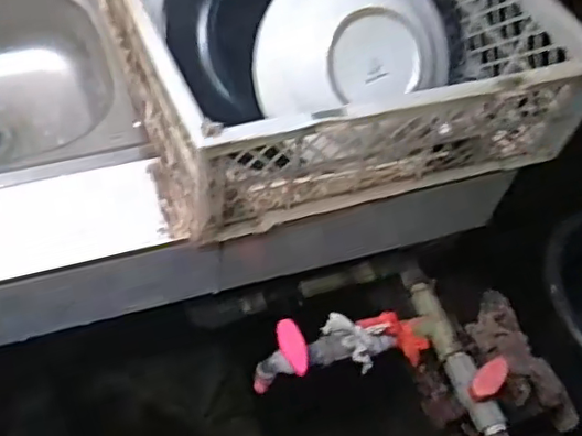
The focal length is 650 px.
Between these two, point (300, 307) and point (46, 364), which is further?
point (46, 364)

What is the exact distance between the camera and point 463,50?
2.646 ft

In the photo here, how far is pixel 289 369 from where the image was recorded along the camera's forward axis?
696 mm

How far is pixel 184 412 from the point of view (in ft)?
4.68

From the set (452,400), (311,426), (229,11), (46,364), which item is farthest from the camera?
(46,364)

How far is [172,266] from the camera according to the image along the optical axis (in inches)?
26.37

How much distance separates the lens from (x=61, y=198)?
615mm

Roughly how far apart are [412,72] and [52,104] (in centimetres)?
48.8

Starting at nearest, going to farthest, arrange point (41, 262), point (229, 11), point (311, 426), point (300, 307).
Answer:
point (41, 262) < point (229, 11) < point (300, 307) < point (311, 426)

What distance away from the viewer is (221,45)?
0.63 m

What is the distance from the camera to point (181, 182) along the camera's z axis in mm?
630

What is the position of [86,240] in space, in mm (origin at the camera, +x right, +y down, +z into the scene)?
(-191, 21, 592)

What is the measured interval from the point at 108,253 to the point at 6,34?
0.47m

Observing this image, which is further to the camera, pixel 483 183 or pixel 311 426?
pixel 311 426

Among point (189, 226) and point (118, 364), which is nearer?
point (189, 226)

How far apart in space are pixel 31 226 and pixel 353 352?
1.200ft

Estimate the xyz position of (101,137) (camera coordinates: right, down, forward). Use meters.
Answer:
(-0.209, -0.089, 0.701)

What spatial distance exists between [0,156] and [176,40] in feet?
1.00

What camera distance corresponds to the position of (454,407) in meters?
0.73

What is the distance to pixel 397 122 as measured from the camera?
23.60 inches

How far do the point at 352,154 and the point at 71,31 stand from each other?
0.49 m

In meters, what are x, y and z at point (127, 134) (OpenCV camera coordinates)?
(-0.176, -0.089, 0.684)

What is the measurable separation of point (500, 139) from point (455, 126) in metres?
0.07
